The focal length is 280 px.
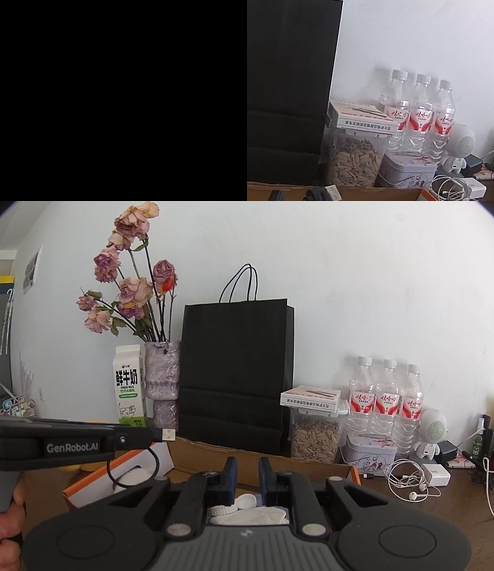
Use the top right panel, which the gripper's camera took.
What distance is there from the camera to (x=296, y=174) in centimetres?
46.4

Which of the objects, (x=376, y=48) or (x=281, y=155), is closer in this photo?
(x=281, y=155)

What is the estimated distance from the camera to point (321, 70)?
1.451 feet

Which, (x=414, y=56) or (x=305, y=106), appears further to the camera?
(x=414, y=56)

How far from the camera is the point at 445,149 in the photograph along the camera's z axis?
26.29 inches

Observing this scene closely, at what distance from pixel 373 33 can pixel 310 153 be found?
0.936 feet

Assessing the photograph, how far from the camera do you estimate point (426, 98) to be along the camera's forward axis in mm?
628

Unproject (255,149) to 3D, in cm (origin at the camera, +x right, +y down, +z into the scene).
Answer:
(-19.2, 8.2, 43.4)

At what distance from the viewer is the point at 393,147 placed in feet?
1.950

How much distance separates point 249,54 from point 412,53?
0.362 metres

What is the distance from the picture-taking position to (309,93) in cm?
44.5

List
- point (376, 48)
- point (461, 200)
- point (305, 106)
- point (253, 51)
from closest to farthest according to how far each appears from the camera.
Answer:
point (253, 51) → point (305, 106) → point (461, 200) → point (376, 48)

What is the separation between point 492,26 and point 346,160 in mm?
538

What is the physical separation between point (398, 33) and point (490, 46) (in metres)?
0.288

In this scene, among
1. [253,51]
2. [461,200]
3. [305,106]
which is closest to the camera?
[253,51]

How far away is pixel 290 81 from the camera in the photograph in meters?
0.434

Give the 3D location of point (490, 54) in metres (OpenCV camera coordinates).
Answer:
(0.336, -0.129, 0.710)

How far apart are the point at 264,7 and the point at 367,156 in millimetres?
315

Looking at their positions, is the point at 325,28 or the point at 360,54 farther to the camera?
the point at 360,54

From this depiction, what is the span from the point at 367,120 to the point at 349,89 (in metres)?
0.180

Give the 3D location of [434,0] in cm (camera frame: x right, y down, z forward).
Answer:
(16.1, -23.4, 62.2)

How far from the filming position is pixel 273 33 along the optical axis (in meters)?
0.418

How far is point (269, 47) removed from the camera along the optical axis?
0.419 metres
